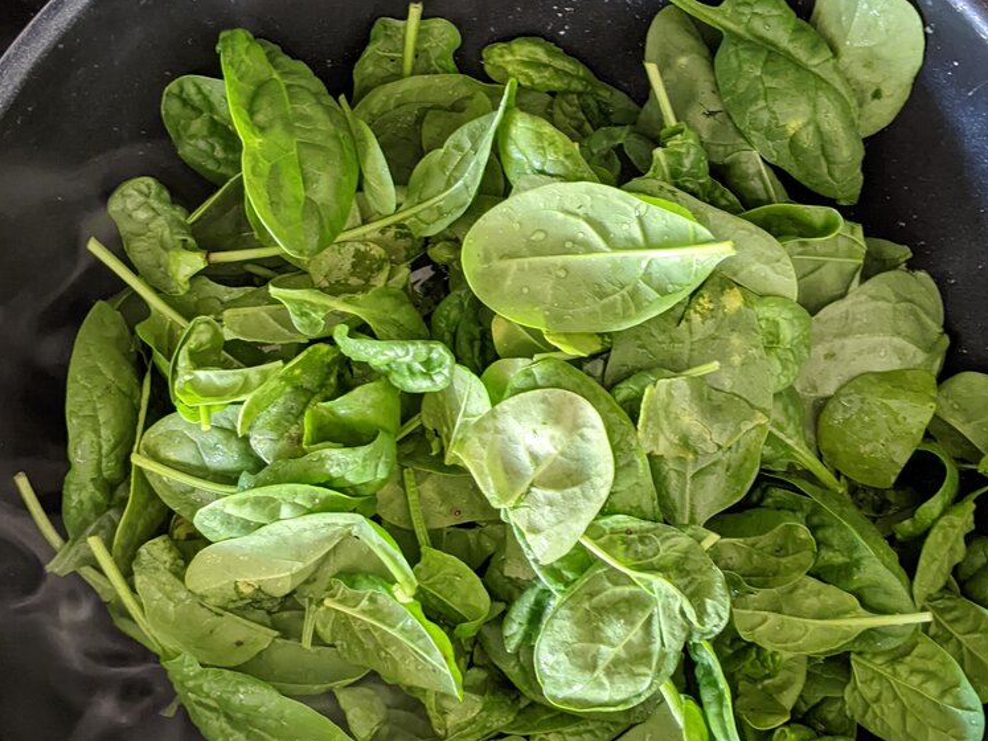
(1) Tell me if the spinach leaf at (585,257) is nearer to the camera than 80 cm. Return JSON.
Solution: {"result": true}
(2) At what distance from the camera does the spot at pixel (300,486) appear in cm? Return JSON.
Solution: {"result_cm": 39.7}
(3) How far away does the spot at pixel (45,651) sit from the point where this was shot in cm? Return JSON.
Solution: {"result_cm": 42.5}
